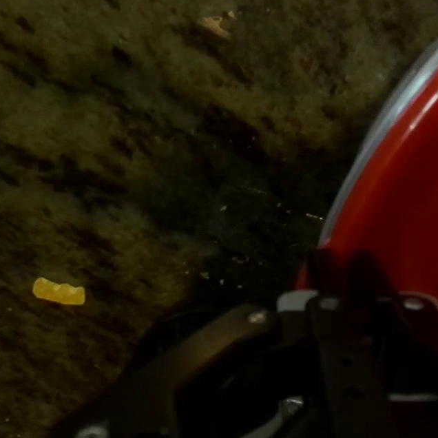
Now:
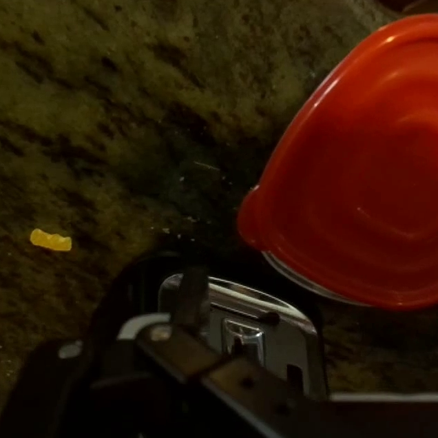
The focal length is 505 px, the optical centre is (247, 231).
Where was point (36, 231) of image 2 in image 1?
[40, 280]
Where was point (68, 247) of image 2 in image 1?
[81, 300]
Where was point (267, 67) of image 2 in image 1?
[339, 50]
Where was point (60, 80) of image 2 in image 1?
[58, 82]
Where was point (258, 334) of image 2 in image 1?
hidden
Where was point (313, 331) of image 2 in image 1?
hidden
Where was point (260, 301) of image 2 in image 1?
hidden
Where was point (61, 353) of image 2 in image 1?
on the gripper
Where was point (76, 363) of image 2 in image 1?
on the gripper
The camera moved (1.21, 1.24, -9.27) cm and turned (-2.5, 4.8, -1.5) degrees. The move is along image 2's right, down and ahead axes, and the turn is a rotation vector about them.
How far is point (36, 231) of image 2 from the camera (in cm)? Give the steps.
Same point in image 1: (40, 280)
Lens distortion: small
Corrected for the turn = (40, 280) rotated by (2.5, -4.8, 1.5) degrees = (-12, 253)
Parallax in x = -12 - 36 = -48 px
Pixels from centre = -12 - 247 = -259 px
Depth = (focal length * move right - pixels from centre * move ahead) / parallax = (505 * 1.21 - (-259) * (-9.27)) / (-48) = (611.05 - 2400.93) / (-48) = -1789.88 / (-48) = 37.3 cm
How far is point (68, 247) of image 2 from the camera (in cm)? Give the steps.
Same point in image 1: (81, 300)
Lens distortion: small
Corrected for the turn = (81, 300) rotated by (2.5, -4.8, 1.5) degrees = (32, 274)
Parallax in x = 32 - 68 = -36 px
Pixels from centre = 32 - 247 = -215 px
Depth = (focal length * move right - pixels from centre * move ahead) / parallax = (505 * 1.21 - (-215) * (-9.27)) / (-36) = (611.05 - 1993.05) / (-36) = -1382 / (-36) = 38.4 cm
